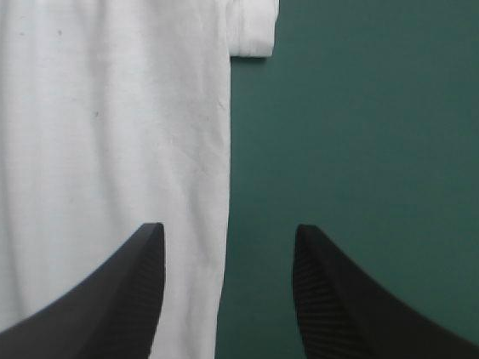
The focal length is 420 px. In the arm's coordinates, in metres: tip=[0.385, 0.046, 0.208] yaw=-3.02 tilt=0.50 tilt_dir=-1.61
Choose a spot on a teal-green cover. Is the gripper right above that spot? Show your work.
Teal-green cover: pixel (379, 129)
Where the gripper would land: (208, 226)
Error right in the picture: about 0.106 m
Error up in the picture: about 0.061 m
Picture right, in the arm's axes = (cos(yaw), sin(yaw)) = (cos(-3.02), sin(-3.02)) = (-0.993, -0.121)
Picture up, in the arm's axes = (-sin(yaw), cos(yaw)) = (0.121, -0.993)
Move = error right * picture right + error up * picture up = 0.106 * (-0.993, -0.121) + 0.061 * (0.121, -0.993) = (-0.098, -0.073) m
Target = tip + move = (0.385, 0.046) + (-0.098, -0.073) = (0.287, -0.027) m
Distance to move = sqrt((-0.098)^2 + (-0.073)^2) = 0.122 m
Lined up (within 0.02 m)? 0.122 >= 0.02, so no
